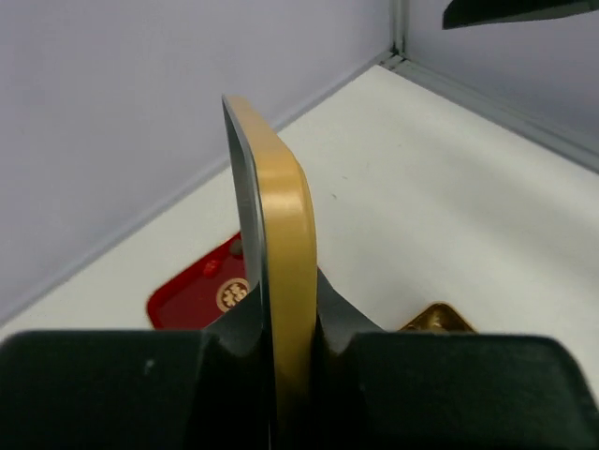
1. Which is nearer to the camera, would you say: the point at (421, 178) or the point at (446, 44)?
The point at (421, 178).
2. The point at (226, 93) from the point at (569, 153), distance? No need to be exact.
Roughly 565 millimeters.
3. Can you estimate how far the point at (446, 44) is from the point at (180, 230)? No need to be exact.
Roughly 625 millimeters.
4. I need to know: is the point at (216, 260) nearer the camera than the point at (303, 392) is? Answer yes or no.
No.
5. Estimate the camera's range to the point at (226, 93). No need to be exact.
Roughly 635 millimeters.
